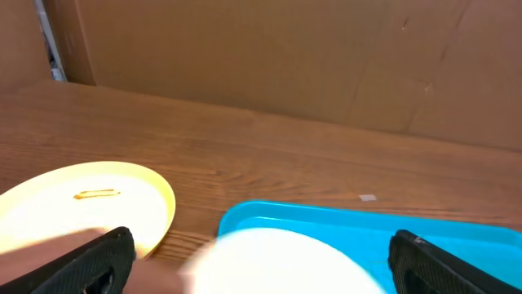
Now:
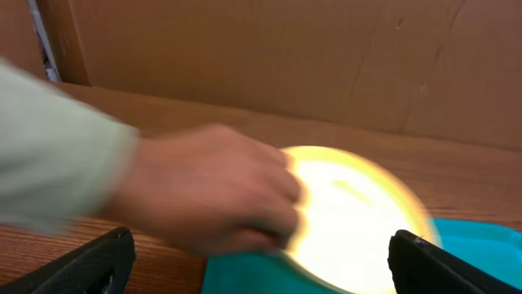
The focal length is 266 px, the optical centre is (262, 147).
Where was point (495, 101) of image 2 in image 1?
[501, 102]
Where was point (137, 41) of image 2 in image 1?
[142, 41]
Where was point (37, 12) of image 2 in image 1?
[43, 12]
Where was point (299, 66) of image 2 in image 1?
[303, 67]
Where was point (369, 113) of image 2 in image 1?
[373, 113]
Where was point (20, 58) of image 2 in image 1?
[27, 58]
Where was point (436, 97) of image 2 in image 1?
[441, 98]
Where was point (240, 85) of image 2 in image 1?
[244, 85]
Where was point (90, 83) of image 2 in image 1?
[95, 83]
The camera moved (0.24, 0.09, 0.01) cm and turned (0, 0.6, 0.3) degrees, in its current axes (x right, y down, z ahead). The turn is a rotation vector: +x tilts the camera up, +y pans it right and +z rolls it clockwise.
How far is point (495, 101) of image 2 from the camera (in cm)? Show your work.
In image 1: (501, 102)
Lens distortion: small
With the camera's turn undone = (501, 102) rotated by (0, -0.6, -0.3) degrees = (496, 101)
Shift in x = 496 - 495 = 1 px, too small to triangulate
Estimated depth ~ 55.8 cm
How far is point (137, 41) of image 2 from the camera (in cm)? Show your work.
In image 1: (142, 41)
Lens distortion: small
With the camera's turn undone = (142, 41) rotated by (0, -0.6, -0.3) degrees = (138, 41)
Shift in x = 138 - 137 = 1 px, too small to triangulate
Estimated depth ~ 57.0 cm
